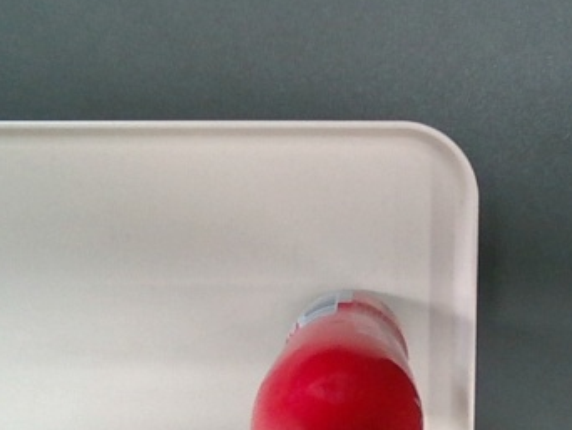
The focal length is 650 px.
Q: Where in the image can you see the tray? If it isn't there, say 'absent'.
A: (54, 317)
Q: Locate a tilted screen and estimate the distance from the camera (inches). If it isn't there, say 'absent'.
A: absent
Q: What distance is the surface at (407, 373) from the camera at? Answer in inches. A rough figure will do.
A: 7 in
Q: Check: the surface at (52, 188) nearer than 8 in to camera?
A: no
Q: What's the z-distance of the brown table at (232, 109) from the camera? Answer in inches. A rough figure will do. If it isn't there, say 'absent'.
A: absent
